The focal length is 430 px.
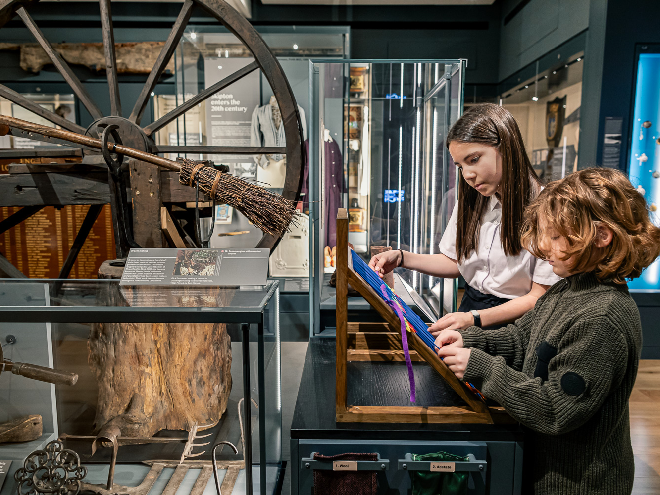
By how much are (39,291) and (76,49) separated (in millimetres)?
3622

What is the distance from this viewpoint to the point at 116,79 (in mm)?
1714

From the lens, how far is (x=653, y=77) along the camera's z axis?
292 centimetres

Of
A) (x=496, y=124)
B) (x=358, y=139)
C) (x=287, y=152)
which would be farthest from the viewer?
(x=358, y=139)

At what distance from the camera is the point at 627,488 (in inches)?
35.0

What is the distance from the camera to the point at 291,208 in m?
1.46

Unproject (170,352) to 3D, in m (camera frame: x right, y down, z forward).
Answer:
(-0.54, 0.35, 1.45)

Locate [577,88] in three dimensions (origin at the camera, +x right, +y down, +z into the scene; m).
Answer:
(1.77, -1.14, 3.02)

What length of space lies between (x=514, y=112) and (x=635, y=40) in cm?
103

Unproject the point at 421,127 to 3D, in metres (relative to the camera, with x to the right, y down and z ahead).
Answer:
(0.44, -0.58, 2.06)

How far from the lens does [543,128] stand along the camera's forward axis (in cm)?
345

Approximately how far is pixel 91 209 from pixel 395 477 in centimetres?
175

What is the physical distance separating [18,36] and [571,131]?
4745mm

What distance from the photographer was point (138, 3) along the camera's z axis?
12.2 ft

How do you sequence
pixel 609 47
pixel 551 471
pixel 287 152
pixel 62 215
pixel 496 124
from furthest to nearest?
1. pixel 62 215
2. pixel 609 47
3. pixel 287 152
4. pixel 496 124
5. pixel 551 471

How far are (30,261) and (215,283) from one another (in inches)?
133

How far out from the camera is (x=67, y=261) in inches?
78.1

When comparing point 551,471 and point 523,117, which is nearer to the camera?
point 551,471

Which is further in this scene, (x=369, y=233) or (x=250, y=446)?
(x=369, y=233)

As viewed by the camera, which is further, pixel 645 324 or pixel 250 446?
pixel 645 324

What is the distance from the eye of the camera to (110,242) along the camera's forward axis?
12.3 feet

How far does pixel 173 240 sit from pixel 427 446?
1183mm

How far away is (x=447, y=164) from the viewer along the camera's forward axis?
198cm
